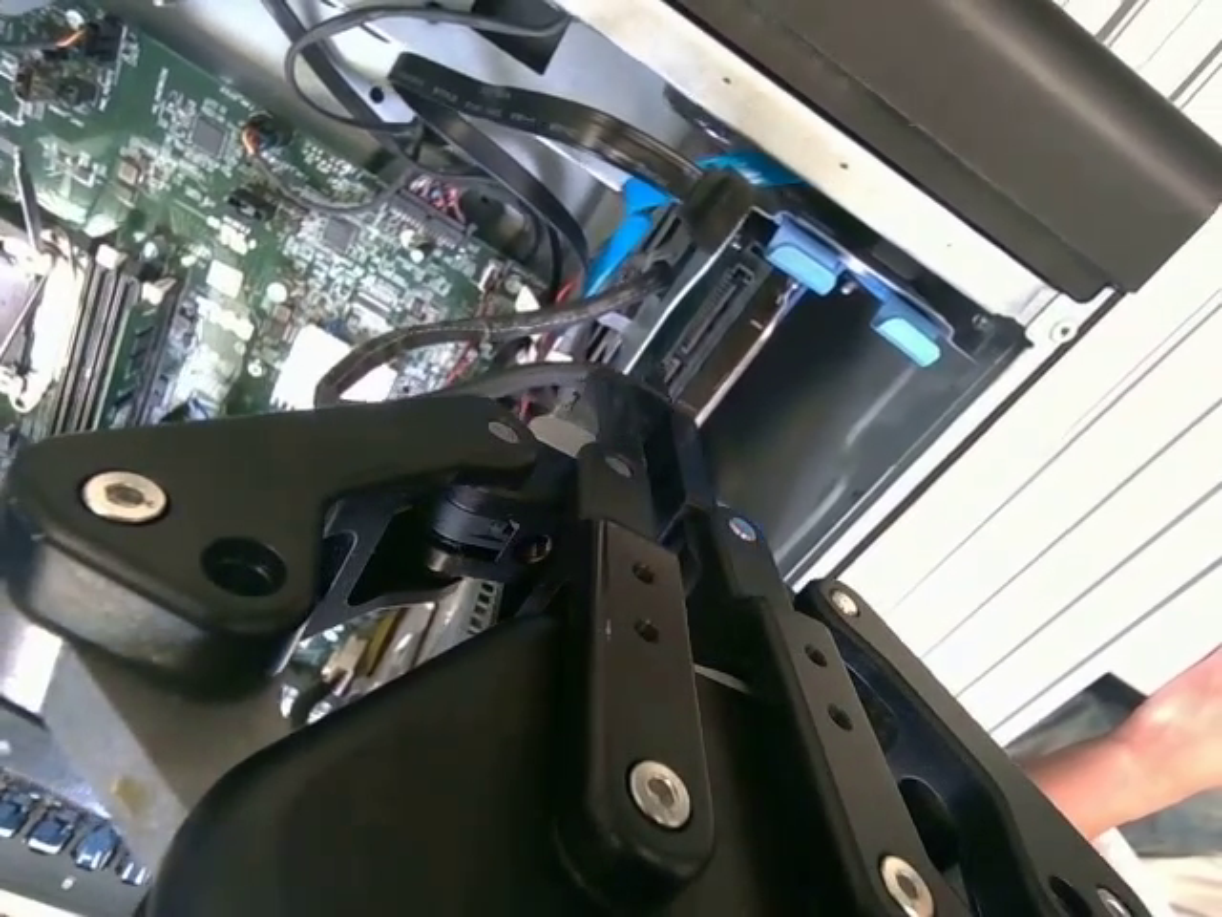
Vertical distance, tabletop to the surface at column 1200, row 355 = 0.0 inches
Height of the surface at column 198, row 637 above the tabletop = 10.4 inches
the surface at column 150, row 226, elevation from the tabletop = 0.0 inches
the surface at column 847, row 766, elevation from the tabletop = 10.3 inches
